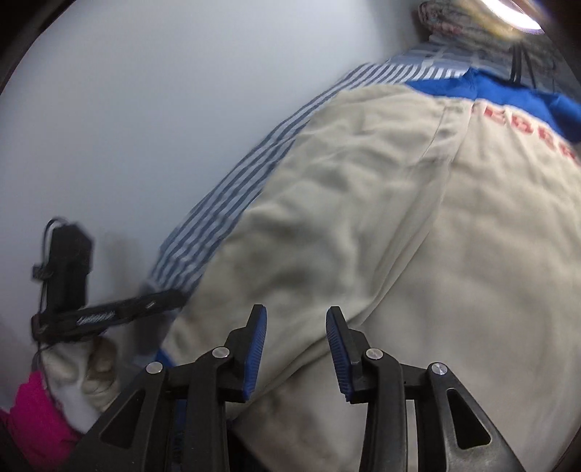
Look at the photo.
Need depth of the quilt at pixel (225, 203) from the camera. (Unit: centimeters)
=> I'd estimate 29.0cm.
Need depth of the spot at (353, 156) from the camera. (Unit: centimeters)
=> I'd estimate 20.1cm.
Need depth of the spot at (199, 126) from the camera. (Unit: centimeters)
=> I'd estimate 32.1cm.
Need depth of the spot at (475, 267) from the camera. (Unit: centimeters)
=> I'd estimate 11.0cm.
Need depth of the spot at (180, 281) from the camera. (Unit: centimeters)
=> I'd estimate 25.6cm.
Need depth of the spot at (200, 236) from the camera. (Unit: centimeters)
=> I'd estimate 28.0cm.
